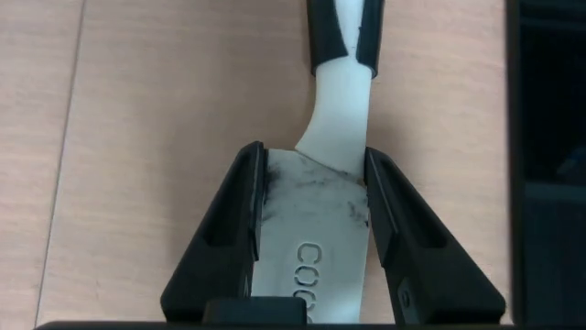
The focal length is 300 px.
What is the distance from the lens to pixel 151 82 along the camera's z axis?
0.518ft

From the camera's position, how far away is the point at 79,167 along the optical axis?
0.500 ft

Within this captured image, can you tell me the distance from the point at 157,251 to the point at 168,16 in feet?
0.407

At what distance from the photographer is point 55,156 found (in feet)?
0.499

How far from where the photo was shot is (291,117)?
159mm

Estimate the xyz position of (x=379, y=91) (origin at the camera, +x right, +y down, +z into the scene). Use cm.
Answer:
(4.7, -3.9, 16.0)

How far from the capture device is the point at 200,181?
0.513 feet

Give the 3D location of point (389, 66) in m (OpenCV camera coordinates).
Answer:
(0.052, -0.052, 0.158)

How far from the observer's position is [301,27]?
163 mm

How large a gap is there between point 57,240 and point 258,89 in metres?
0.127

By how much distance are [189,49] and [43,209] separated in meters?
0.110

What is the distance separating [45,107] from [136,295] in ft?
0.356

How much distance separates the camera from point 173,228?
0.502 feet

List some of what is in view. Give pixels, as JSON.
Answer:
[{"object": "handle", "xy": [343, 27]}, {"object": "flat white blade", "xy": [316, 215]}]

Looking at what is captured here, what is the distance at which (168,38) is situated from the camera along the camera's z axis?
159 mm
